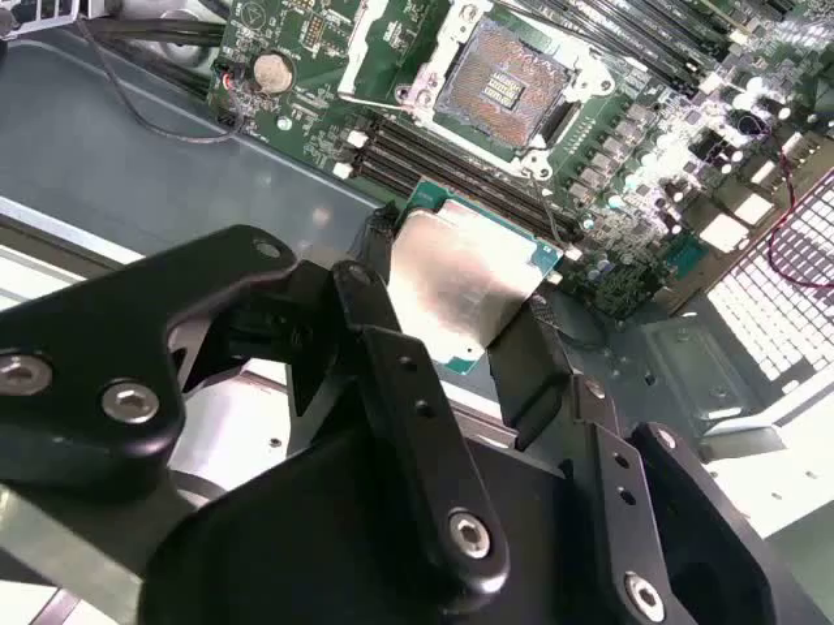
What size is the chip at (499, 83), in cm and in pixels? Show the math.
Physical span ≈ 6.0 cm
Endpoints: (457, 62), (555, 111)
Apparent span = √((555 − 457)² + (111 − 62)²) = 110 px
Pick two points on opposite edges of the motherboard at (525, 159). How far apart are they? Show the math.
Physical span ≈ 28.4 cm
Endpoints: (297, 159), (804, 159)
Apparent span = 804 − 297 = 507 px
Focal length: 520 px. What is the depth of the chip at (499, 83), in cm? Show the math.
Depth = focal length × physical span / apparent span = 520 × 6.0 / 110 = 28.4 cm
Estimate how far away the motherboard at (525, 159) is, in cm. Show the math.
Depth = focal length × physical span / apparent span = 520 × 28.4 / 507 = 29.1 cm
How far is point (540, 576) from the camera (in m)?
0.073
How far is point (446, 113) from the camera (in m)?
0.285
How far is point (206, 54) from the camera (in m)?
0.289
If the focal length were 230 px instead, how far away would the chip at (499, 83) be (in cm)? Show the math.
Depth = focal length × physical span / apparent span = 230 × 6.0 / 110 = 12.5 cm
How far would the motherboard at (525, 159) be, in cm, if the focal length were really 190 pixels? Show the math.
Depth = focal length × physical span / apparent span = 190 × 28.4 / 507 = 10.6 cm
